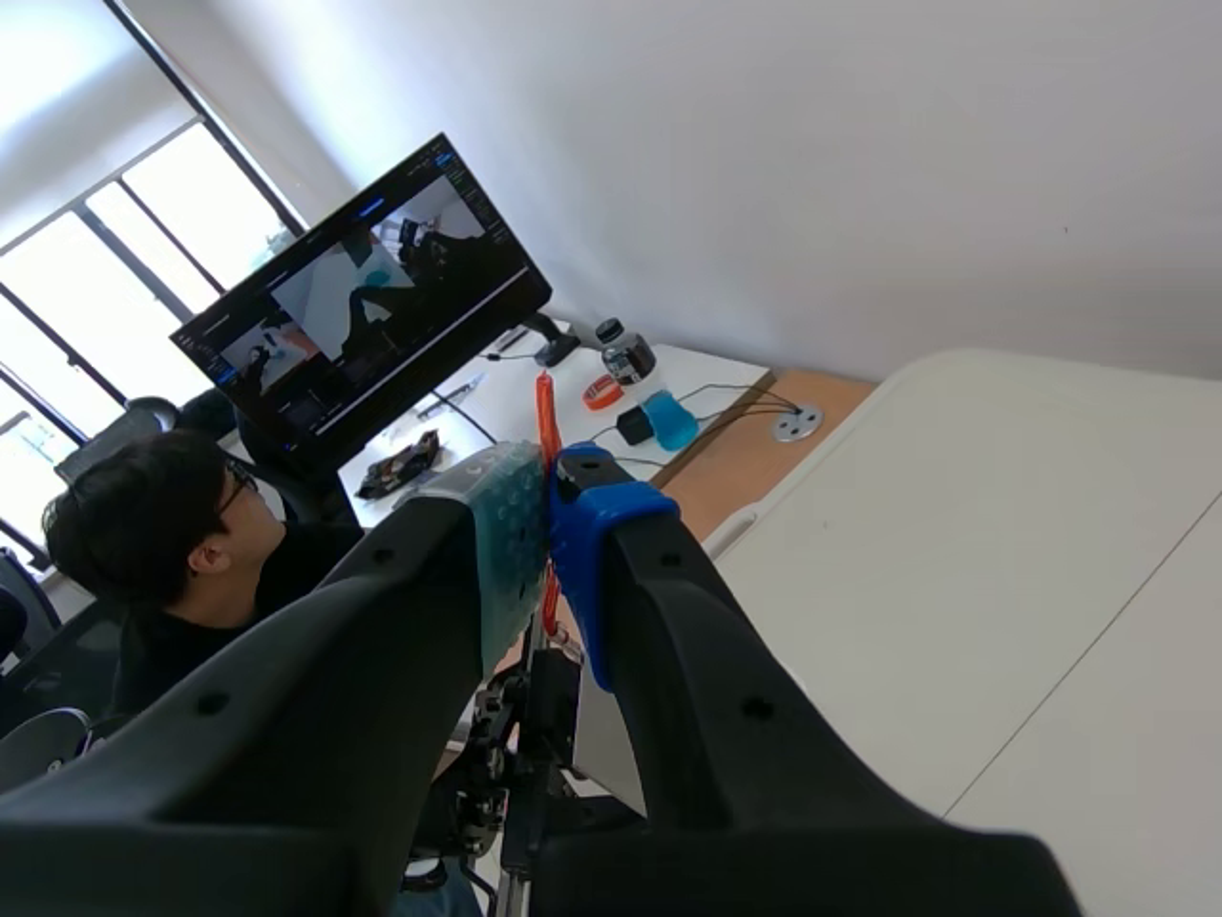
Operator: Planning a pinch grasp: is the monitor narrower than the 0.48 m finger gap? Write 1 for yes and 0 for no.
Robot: 1
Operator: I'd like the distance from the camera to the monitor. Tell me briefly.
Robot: The depth of the monitor is 1.42 m.
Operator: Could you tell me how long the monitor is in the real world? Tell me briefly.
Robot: Measured along its longest side, the monitor is about 0.61 m.
